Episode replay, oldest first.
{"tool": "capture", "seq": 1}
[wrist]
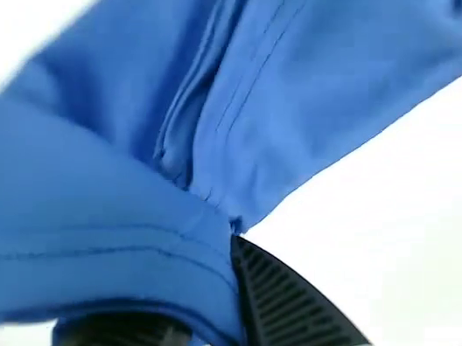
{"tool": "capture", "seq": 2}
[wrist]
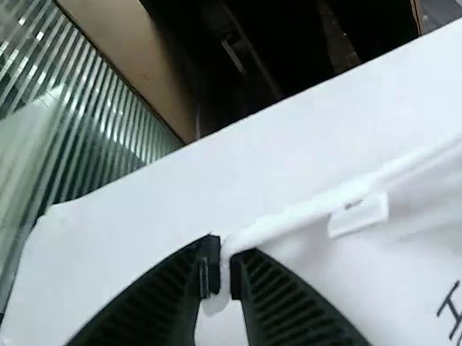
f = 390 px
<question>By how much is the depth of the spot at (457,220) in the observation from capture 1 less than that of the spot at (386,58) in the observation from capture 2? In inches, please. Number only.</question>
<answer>11.4</answer>
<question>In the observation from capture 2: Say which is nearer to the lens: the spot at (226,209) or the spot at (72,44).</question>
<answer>spot at (226,209)</answer>
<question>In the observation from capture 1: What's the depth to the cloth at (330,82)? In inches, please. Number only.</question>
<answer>6.7</answer>
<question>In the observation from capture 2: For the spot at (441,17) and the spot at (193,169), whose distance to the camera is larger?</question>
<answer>spot at (441,17)</answer>
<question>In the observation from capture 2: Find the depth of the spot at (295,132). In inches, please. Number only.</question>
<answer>19.9</answer>
